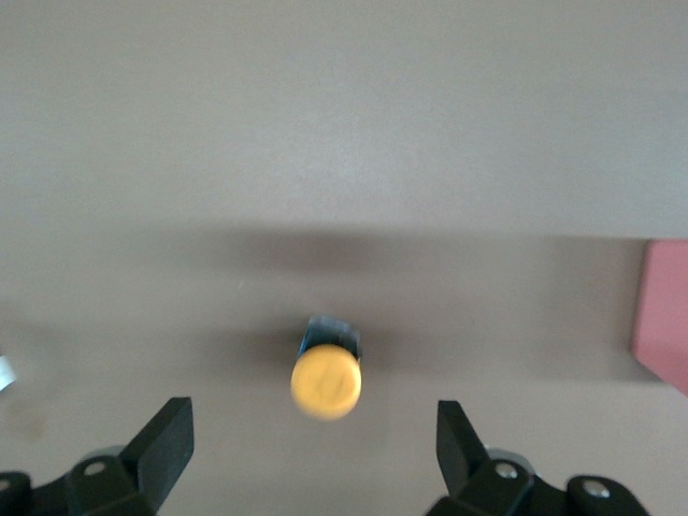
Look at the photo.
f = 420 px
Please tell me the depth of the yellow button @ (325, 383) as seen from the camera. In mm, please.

227 mm

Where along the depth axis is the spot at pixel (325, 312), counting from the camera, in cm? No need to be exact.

30 cm

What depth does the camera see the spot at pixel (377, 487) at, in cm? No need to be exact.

32 cm

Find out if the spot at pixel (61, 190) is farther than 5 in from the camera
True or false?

True

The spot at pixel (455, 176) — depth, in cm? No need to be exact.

29 cm

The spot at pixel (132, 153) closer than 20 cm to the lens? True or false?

False

